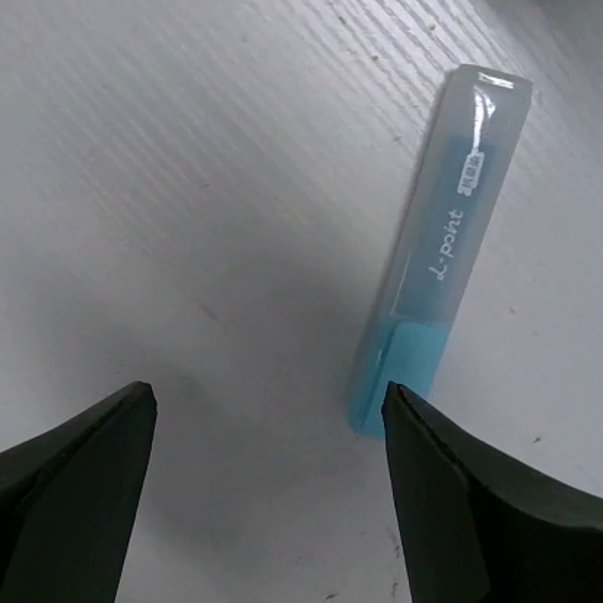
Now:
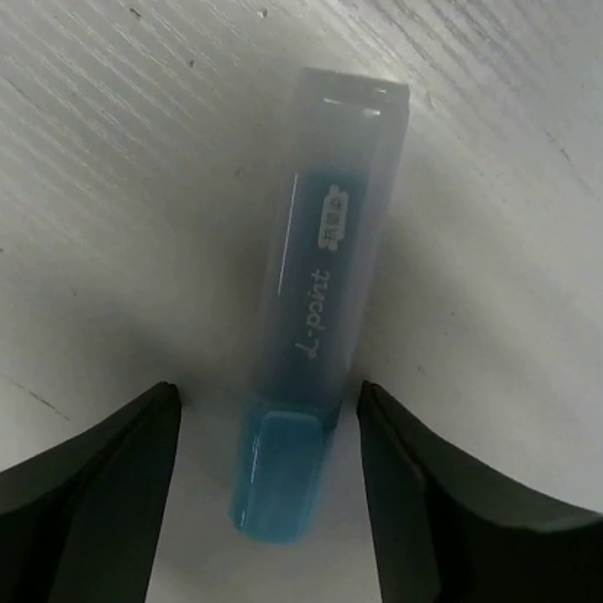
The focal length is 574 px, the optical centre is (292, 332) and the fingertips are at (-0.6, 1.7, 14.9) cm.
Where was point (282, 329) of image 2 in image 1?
[420, 255]
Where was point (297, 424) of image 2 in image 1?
[421, 331]
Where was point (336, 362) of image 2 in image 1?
[457, 287]
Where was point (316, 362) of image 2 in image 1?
[442, 283]
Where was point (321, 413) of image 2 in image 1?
[440, 325]
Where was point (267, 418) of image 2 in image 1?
[397, 327]
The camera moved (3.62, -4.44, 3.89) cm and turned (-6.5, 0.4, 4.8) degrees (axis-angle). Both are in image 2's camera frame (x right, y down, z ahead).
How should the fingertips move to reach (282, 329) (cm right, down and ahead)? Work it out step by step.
Same point in image 1: (420, 255)
Lens distortion: small
With the camera's turn undone = (420, 255) rotated by (6.5, -0.4, -4.8) degrees = (409, 177)
Disparity in y = 177 - 329 = -152 px
Pixels from centre = 177 - 332 = -155 px
Depth = (focal length * move down - pixels from centre * move ahead) / disparity = (574 * (-4.44) - (-155) * 3.89) / (-152) = (-2548.56 - (-602.95)) / (-152) = -1945.61 / (-152) = 12.8 cm
Right of the camera = (x - centre x) * depth / focal length = (282 - 292) * 12.8 / 574 = -0.2 cm
Down from the camera = (y - centre y) * depth / focal length = (329 - 332) * 12.8 / 574 = -0.1 cm
Offset = (right, down, depth) - fingertips = (-0.2, -0.1, 12.8) - (-0.6, 1.7, 14.9) = (0.4, -1.8, -2.1) cm
Between the fingers? no
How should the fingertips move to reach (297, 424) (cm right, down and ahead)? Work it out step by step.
Same point in image 1: (421, 331)
Lens distortion: small
With the camera's turn undone = (421, 331) rotated by (6.5, -0.4, -4.8) degrees = (414, 255)
Disparity in y = 255 - 424 = -169 px
Pixels from centre = 255 - 332 = -77 px
Depth = (focal length * move down - pixels from centre * move ahead) / disparity = (574 * (-4.44) - (-77) * 3.89) / (-169) = (-2548.56 - (-299.53)) / (-169) = -2249.03 / (-169) = 13.3 cm
Right of the camera = (x - centre x) * depth / focal length = (297 - 292) * 13.3 / 574 = 0.1 cm
Down from the camera = (y - centre y) * depth / focal length = (424 - 332) * 13.3 / 574 = 2.1 cm
Offset = (right, down, depth) - fingertips = (0.1, 2.1, 13.3) - (-0.6, 1.7, 14.9) = (0.7, 0.4, -1.6) cm
Between the fingers? yes
